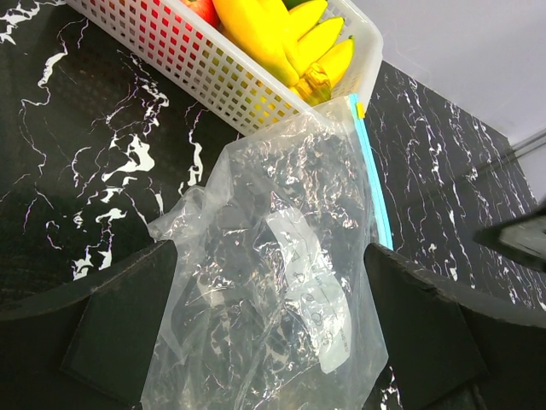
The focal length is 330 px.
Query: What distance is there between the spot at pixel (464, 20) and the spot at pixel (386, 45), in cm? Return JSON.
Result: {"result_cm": 14.0}
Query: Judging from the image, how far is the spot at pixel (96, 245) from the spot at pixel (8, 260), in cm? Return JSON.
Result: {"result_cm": 5.3}
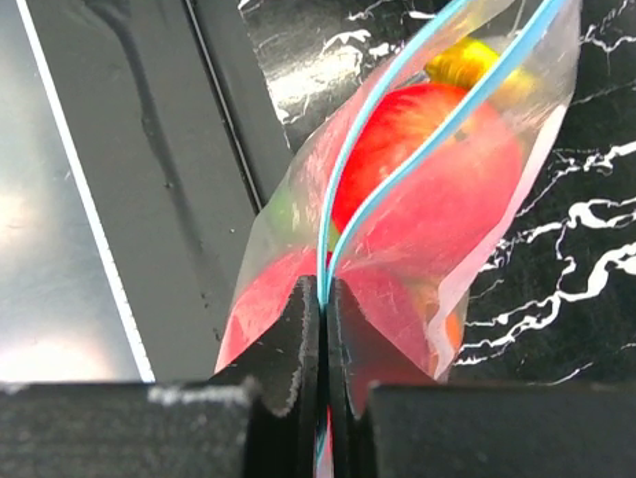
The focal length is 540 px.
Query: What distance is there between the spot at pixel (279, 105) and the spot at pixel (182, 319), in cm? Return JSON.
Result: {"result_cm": 17.8}
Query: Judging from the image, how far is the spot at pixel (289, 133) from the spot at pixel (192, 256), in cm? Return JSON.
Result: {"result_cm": 11.8}
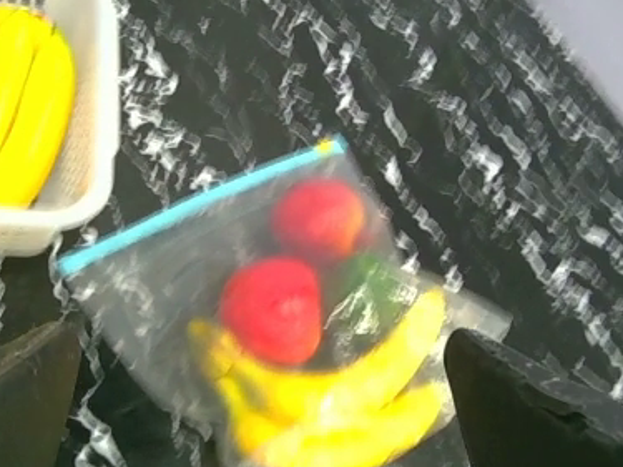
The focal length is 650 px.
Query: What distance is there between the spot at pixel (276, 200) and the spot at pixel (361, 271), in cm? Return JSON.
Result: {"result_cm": 11.1}
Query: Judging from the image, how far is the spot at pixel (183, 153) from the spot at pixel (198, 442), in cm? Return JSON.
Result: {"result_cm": 25.3}
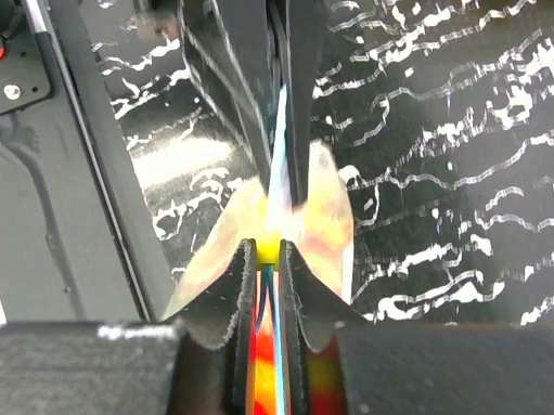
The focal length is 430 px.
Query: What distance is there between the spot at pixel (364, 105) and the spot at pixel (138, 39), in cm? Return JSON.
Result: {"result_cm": 23.9}
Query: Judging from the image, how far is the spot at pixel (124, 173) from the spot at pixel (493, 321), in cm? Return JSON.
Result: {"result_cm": 38.0}
